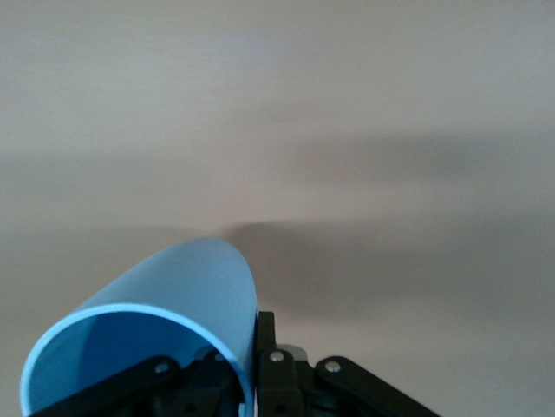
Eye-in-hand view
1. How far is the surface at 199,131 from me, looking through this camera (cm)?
Approx. 22.0 cm.
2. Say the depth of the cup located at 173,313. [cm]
Approx. 10.5 cm.
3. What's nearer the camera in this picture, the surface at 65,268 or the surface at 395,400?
The surface at 395,400.
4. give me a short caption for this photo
blue cup held in a black gripper
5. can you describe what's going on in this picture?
a black gripper is holding a light blue cup by its wall, with the open end tilted toward the camera. behind it is a plain greyish-beige surface with some soft, blurry shadows. nothing else is really in view.
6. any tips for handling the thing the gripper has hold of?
keep a steady, gentle grip on its wall so it doesn't slip or get squeezed out of shape.
